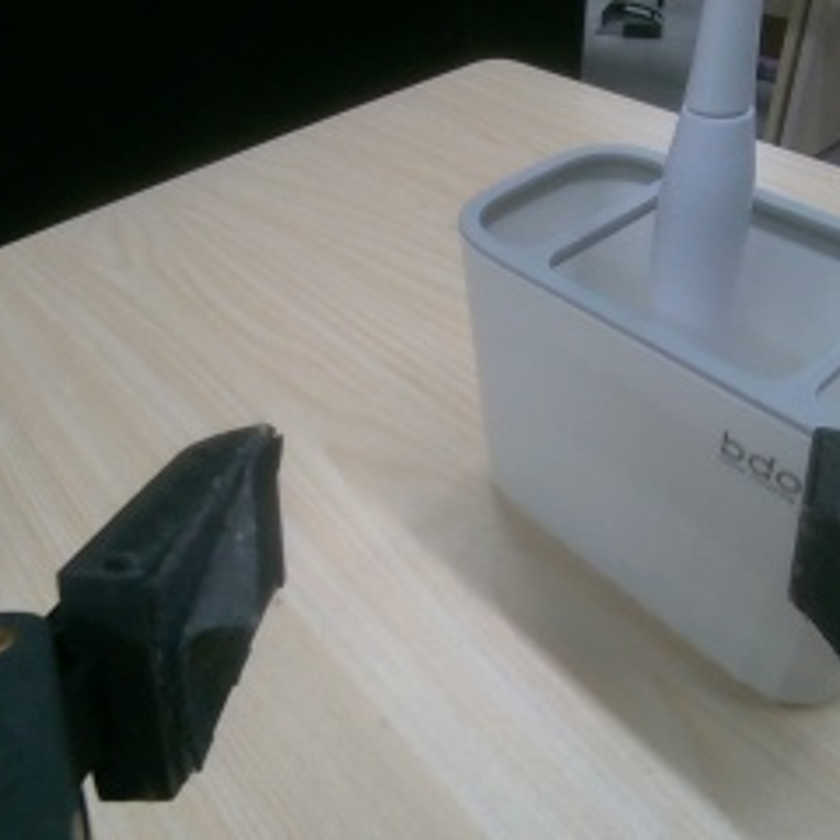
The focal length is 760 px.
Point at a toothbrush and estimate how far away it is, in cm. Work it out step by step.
Location: (701, 215)
Edges: (669, 155), (755, 169)
Size in pixels = sqrt((755 - 669)**2 + (169 - 155)**2) = 87 px
Actual size ~ 2.1 cm
Distance = focal length * actual size / size in pixels = 760 * 2.1 / 87 = 18.3 cm
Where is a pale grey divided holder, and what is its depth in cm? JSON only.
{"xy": [652, 418], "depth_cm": 18.9}
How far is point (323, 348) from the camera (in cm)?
36.3
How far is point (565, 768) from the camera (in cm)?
21.9
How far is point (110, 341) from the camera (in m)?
0.379
